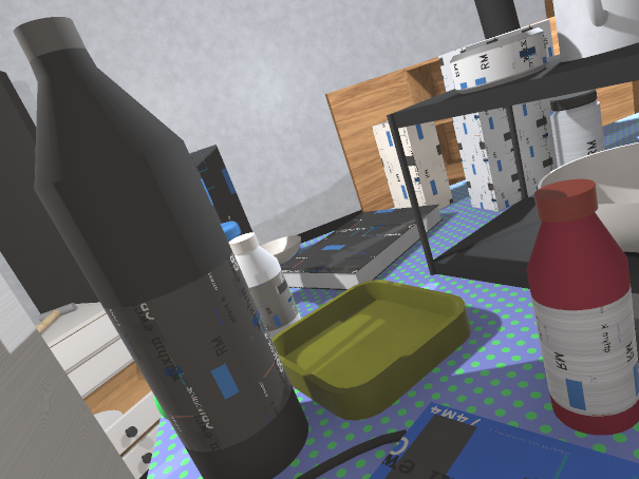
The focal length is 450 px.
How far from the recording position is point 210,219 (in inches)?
11.52

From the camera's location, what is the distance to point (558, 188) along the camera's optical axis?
0.765 feet

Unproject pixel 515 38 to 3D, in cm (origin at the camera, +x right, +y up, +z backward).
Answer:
(16.7, 17.0, -37.5)

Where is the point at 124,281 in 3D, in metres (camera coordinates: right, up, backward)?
(-0.111, -0.025, -0.266)

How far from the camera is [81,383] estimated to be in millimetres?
1346

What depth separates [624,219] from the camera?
1.117ft

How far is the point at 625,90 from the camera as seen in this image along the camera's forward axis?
1295 mm

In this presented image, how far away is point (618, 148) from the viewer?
474mm

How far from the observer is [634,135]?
790mm

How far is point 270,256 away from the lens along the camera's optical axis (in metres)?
0.51

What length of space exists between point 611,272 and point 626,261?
0.054 feet

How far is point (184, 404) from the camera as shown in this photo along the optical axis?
291 mm

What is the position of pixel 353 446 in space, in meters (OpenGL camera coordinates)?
(0.024, -0.146, -0.304)
